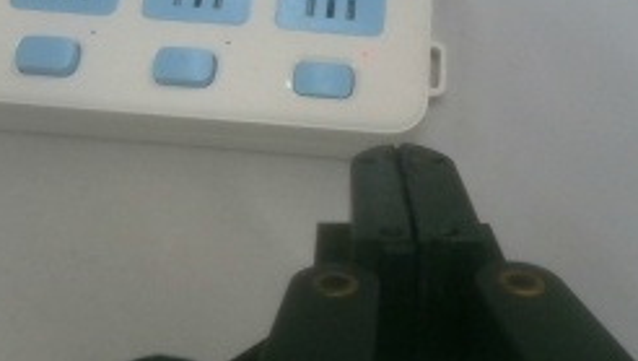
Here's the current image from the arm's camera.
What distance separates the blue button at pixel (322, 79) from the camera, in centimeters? 17.0 centimeters
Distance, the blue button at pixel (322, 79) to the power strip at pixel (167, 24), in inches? 2.0 inches
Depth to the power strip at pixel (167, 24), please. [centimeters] 17.5 centimeters
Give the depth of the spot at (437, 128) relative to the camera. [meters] 0.195 meters
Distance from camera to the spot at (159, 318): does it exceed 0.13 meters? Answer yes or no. yes
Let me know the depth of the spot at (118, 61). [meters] 0.172 meters
